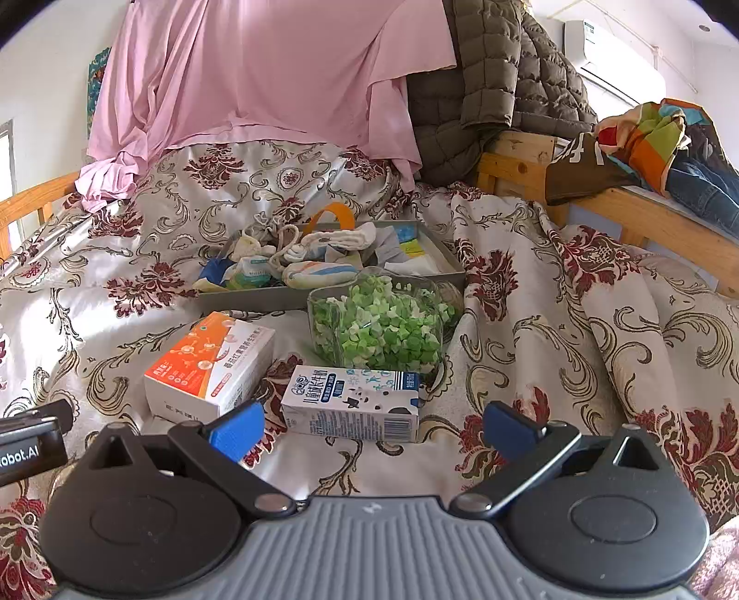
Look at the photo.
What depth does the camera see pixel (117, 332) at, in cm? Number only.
32.7
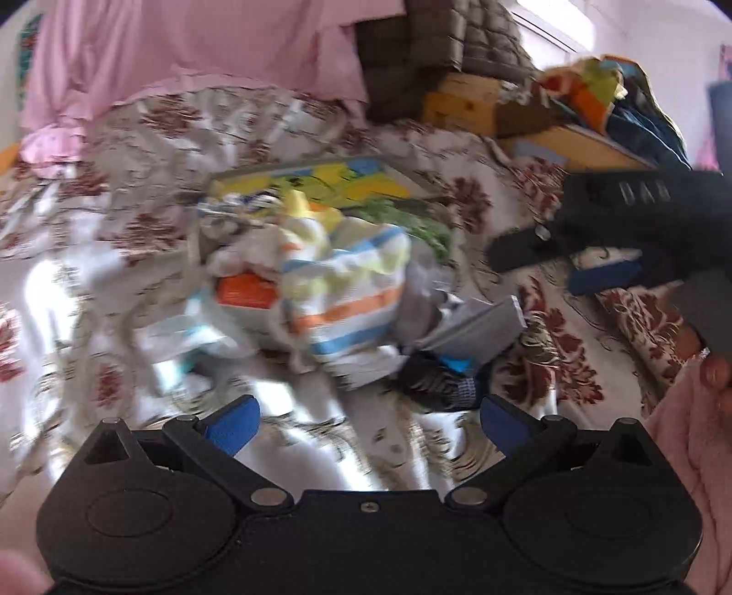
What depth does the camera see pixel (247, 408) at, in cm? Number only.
12.9
